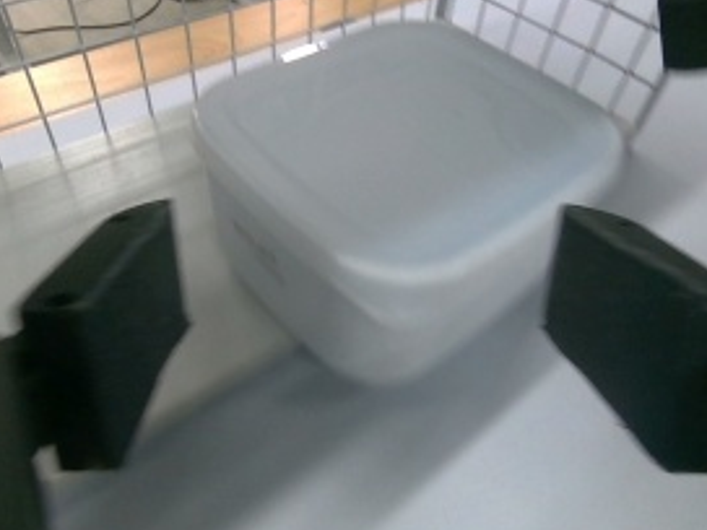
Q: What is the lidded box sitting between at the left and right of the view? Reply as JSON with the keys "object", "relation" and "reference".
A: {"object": "lidded box", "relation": "between", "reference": "gripper fingers"}
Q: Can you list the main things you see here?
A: I can see a pale plastic container with a lid, two gripper fingers, a wire mesh fence and a dark cable in the background.
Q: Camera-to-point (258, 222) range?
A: Approximately 0.171 meters
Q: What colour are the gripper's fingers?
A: Black
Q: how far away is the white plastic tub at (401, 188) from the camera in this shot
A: Approximately 0.167 meters
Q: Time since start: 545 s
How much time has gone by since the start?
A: 545 s
